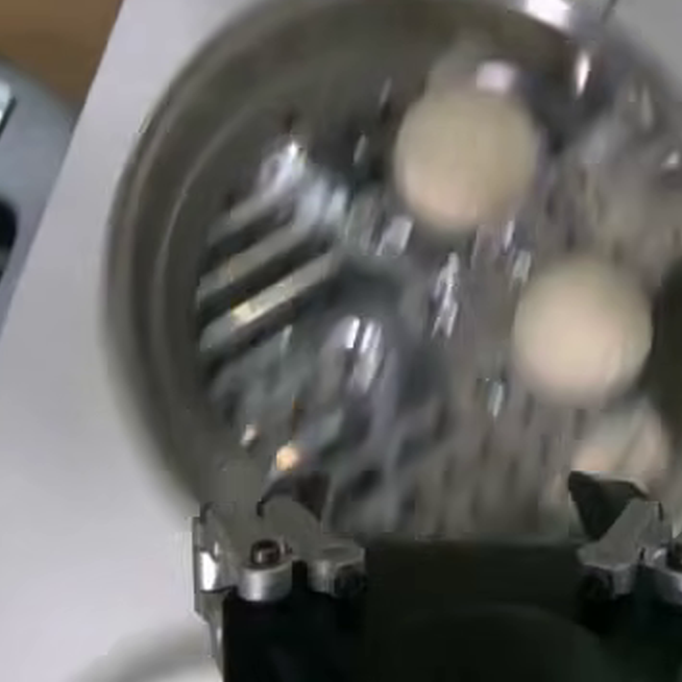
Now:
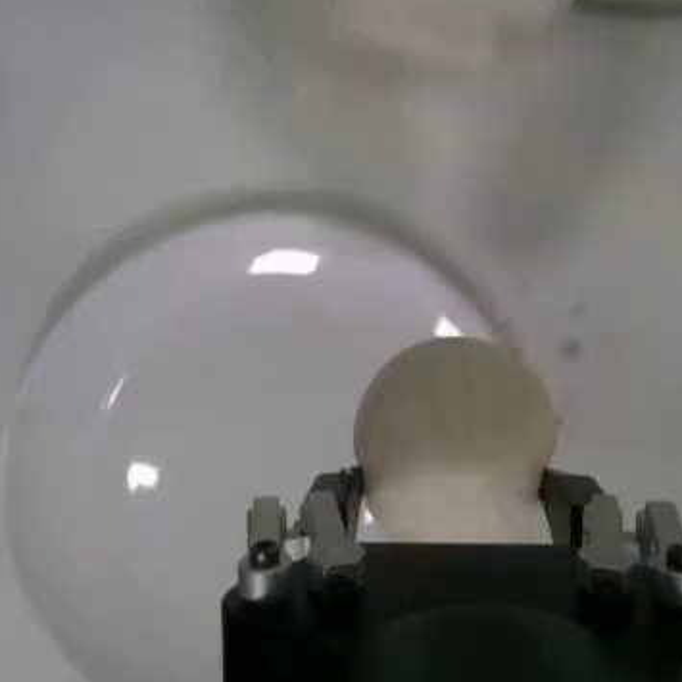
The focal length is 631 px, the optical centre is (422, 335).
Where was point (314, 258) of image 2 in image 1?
out of view
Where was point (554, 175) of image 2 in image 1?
hidden
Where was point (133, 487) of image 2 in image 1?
out of view
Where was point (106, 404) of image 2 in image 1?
out of view
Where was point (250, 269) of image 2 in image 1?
out of view
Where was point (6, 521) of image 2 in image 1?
out of view
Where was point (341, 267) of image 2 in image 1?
out of view
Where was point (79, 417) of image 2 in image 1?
out of view
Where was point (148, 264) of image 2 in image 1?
out of view
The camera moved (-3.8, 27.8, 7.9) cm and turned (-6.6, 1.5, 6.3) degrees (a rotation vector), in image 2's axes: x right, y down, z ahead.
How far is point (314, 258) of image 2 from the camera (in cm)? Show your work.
Match in image 1: out of view, so can't triangulate
Estimated depth ≈ 38.2 cm
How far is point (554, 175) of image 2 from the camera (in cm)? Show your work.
Match in image 1: hidden, so can't triangulate
Estimated depth ≈ 42.9 cm
